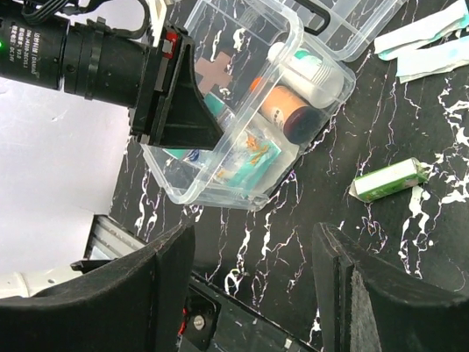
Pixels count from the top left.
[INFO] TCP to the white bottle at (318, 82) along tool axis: 218 millimetres.
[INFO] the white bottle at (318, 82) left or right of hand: Right.
